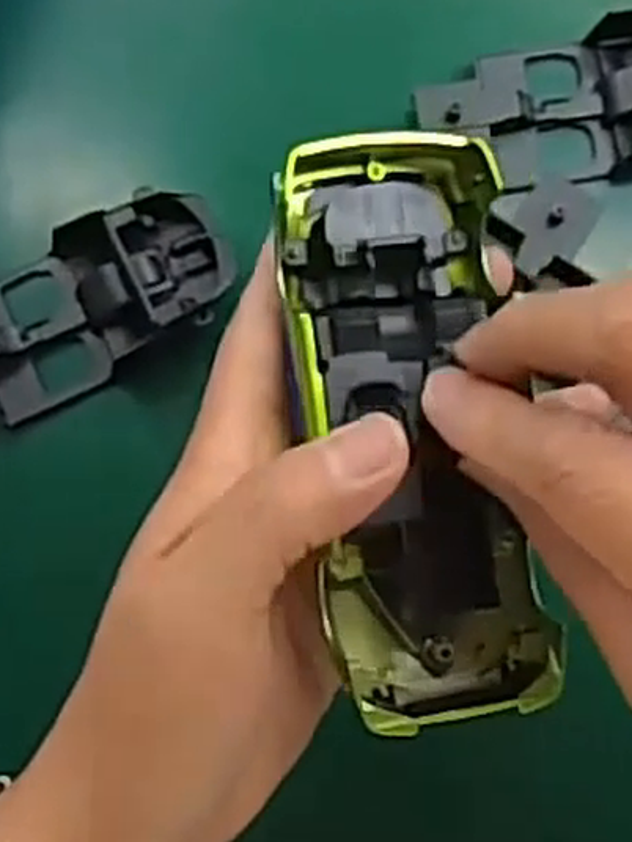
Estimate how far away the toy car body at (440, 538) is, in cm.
26.9
